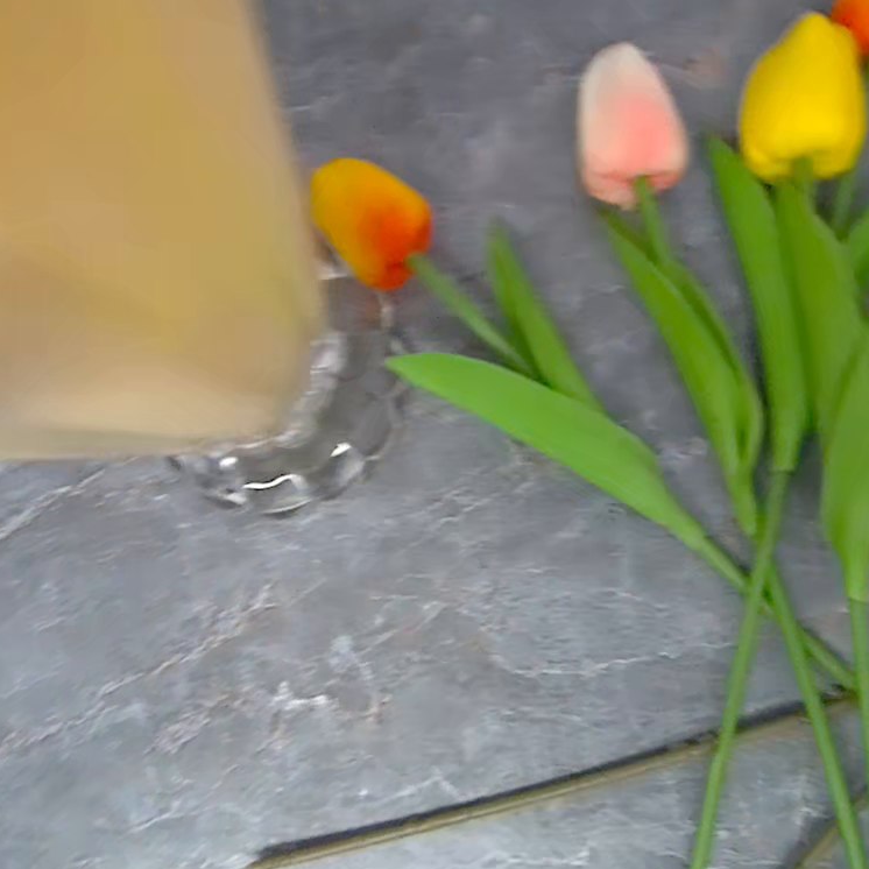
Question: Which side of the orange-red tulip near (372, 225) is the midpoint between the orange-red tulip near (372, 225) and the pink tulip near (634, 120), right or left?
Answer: right

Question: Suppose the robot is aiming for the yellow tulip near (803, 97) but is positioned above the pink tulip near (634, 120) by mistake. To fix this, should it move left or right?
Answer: right

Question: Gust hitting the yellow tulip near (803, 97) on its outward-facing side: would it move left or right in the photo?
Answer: left

